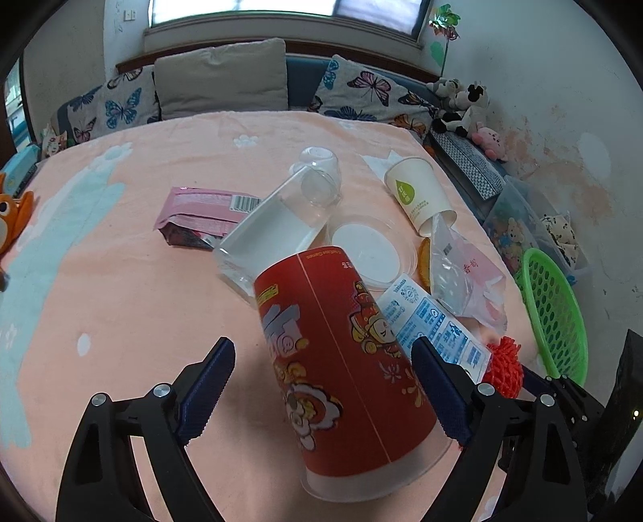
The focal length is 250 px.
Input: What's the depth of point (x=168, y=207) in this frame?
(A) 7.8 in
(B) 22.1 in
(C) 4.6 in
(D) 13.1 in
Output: (A)
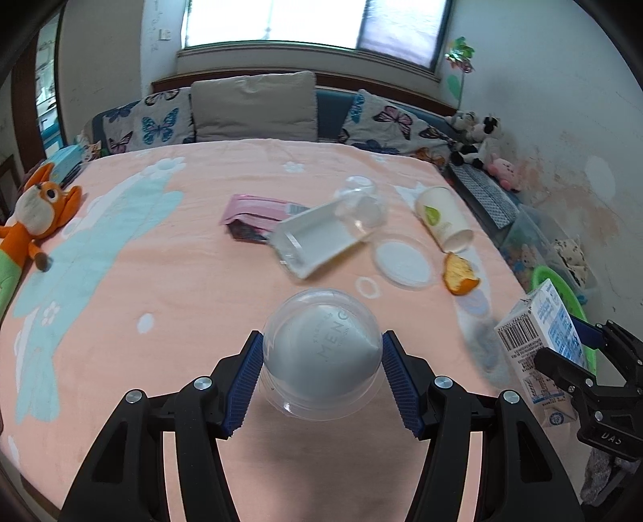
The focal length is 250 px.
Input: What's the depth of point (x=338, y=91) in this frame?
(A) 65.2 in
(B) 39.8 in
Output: (B)
